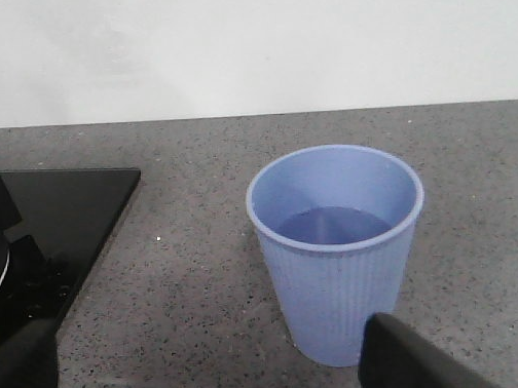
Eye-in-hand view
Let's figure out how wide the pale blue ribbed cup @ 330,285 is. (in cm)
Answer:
7.4
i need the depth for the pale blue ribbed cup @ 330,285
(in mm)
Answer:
231
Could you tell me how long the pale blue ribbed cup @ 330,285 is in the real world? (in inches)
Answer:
4.6
